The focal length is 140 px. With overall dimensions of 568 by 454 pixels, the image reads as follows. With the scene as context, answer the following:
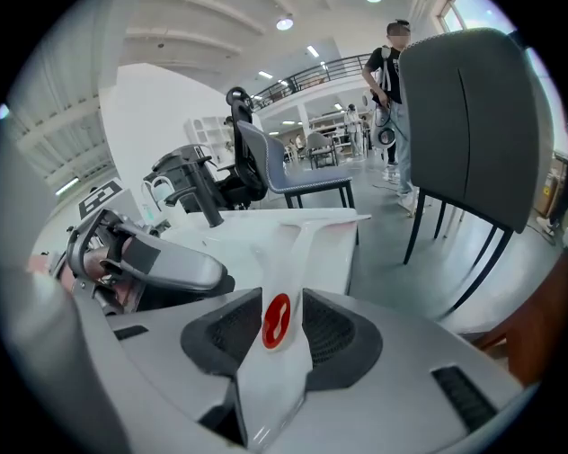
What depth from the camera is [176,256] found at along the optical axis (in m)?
0.08

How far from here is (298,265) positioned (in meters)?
0.16

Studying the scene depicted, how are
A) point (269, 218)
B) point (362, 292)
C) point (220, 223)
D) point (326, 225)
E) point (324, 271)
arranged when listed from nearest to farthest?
1. point (324, 271)
2. point (326, 225)
3. point (269, 218)
4. point (220, 223)
5. point (362, 292)

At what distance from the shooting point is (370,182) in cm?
152.1

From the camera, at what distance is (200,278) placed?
8.3 cm

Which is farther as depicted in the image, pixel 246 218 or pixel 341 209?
pixel 246 218

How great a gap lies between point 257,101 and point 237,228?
22.527 feet

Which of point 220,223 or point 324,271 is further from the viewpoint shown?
point 220,223

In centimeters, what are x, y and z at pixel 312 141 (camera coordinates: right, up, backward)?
(47.7, 143.3, -203.0)

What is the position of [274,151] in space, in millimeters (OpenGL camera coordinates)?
(-48, 387, -640)

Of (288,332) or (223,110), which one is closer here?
(288,332)

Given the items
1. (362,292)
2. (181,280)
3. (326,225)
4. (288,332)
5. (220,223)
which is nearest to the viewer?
(181,280)

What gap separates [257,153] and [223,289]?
0.61 metres

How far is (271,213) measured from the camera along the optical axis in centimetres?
30.0

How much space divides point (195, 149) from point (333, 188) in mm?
1625

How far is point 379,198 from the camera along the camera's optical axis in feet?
3.85

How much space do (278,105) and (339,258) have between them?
6191 millimetres

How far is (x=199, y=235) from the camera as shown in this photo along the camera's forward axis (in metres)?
0.34

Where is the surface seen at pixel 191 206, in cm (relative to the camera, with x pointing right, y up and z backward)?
(-103.3, 22.9, -134.3)

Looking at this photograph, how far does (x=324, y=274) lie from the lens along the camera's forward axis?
142 millimetres

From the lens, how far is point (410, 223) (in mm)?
777

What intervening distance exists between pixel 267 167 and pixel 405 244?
2.960 ft

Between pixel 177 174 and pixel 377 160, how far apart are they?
3.44m
